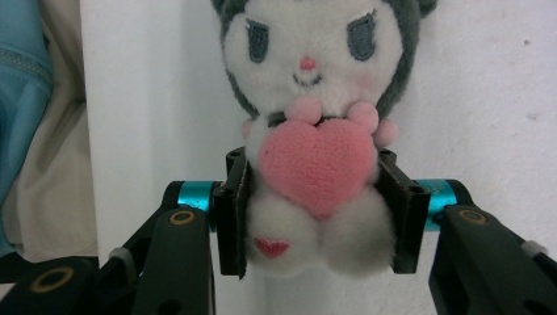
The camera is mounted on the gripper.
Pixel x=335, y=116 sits 7.9 cm from the camera.
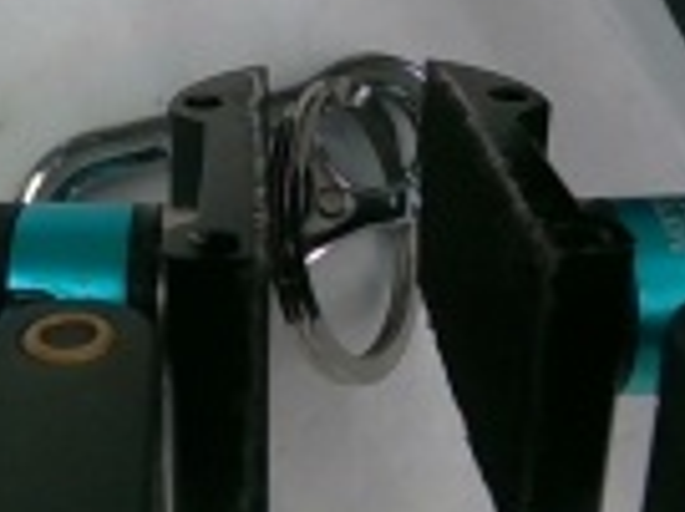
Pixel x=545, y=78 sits 12.9 cm from the camera.
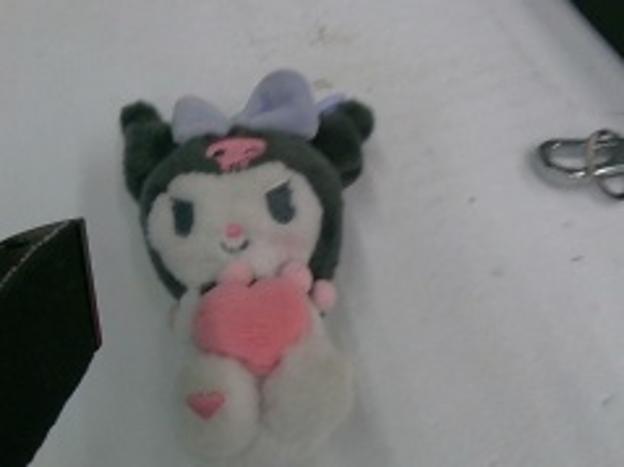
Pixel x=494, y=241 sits 21.8 cm from the camera.
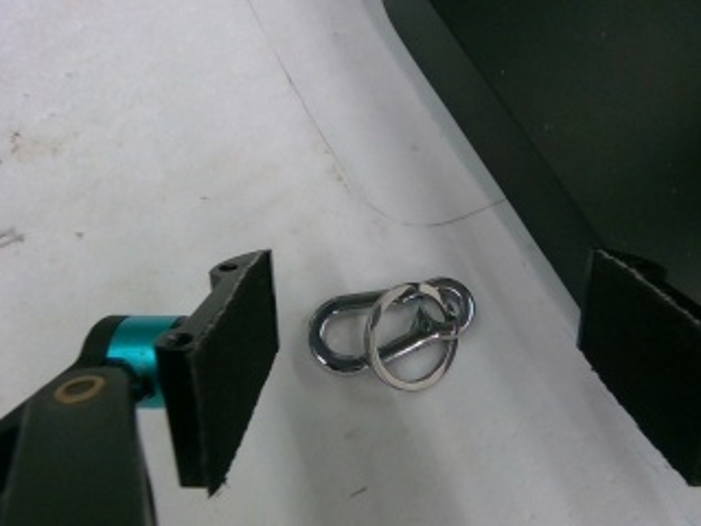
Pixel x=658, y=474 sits 13.0 cm from the camera.
